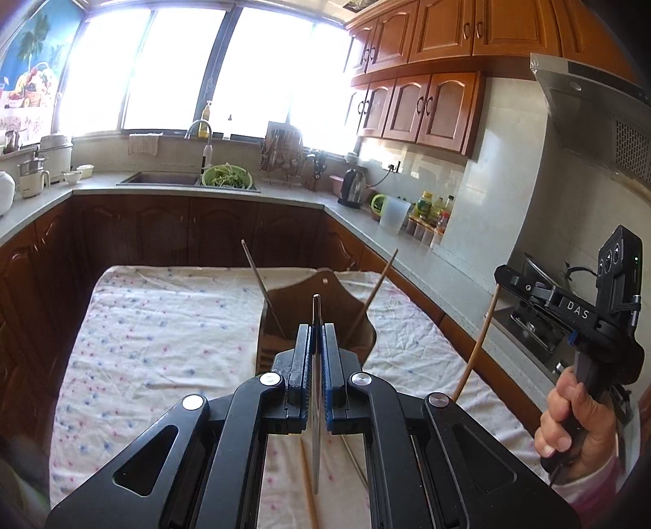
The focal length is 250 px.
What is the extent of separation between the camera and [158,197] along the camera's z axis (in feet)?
3.337

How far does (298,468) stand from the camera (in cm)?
23.5

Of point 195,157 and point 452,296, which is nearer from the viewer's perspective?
point 452,296

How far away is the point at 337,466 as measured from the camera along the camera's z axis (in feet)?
0.813

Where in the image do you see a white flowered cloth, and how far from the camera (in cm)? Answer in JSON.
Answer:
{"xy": [162, 333], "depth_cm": 37.1}

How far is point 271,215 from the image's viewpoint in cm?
128.4

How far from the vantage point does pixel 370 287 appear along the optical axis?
2.282 ft

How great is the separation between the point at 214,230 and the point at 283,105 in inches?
45.92

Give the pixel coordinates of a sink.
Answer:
[162,179]

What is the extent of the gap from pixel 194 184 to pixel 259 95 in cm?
93.8

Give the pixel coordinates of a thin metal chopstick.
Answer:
(316, 390)

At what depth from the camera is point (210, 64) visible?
4.157ft

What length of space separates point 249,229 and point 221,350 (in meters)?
0.975

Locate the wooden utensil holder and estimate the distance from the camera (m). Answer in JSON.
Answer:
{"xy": [358, 309], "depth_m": 0.347}

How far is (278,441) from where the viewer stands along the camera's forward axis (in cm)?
26.6

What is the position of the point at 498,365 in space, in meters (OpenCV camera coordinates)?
(0.443, 0.234, 0.446)

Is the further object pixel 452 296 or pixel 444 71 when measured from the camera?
pixel 444 71

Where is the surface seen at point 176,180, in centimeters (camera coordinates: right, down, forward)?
(-82.8, -52.4, 130.2)

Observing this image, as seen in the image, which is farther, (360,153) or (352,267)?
(360,153)

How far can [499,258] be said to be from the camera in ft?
2.417

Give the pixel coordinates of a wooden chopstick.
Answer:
[375, 288]

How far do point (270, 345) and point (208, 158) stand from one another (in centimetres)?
145.7
